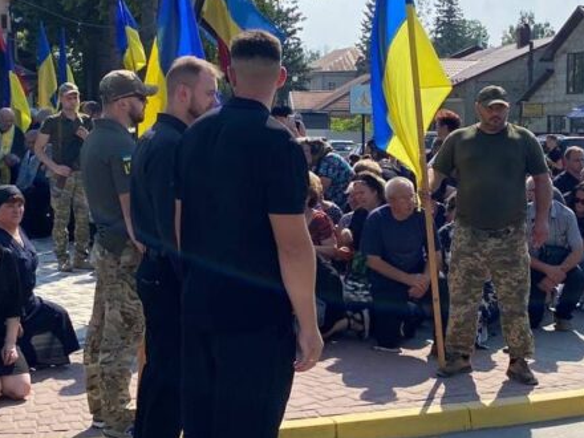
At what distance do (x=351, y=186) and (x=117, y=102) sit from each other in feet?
12.9

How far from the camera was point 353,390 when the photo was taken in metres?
7.05

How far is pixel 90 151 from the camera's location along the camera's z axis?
588 cm

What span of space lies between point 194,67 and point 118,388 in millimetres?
1952

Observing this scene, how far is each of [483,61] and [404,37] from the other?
57.7 metres

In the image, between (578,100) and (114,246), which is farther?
(578,100)

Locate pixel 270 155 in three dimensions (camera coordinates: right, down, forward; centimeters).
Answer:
(-7, -22, 369)

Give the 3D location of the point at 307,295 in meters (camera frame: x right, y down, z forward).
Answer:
(0.06, 0.27, 3.78)

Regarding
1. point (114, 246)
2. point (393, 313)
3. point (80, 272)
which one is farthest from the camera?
point (80, 272)

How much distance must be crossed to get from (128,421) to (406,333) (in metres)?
3.08

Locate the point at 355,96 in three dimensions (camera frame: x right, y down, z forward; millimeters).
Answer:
(2307, -4483, 38657)

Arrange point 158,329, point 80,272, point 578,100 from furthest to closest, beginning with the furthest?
point 578,100
point 80,272
point 158,329

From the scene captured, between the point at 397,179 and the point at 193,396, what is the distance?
15.4 feet

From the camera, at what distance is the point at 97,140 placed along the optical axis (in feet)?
19.2

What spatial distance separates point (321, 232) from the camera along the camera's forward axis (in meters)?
9.14

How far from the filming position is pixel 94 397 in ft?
19.9

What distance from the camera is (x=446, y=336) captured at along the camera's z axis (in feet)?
24.0

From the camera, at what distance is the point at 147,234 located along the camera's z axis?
4865 mm

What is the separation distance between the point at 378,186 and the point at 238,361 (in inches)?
222

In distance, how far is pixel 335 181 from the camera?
1146 cm

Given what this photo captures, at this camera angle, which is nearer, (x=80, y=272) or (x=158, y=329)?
(x=158, y=329)

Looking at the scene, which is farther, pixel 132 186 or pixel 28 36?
pixel 28 36

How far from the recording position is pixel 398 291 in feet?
27.3
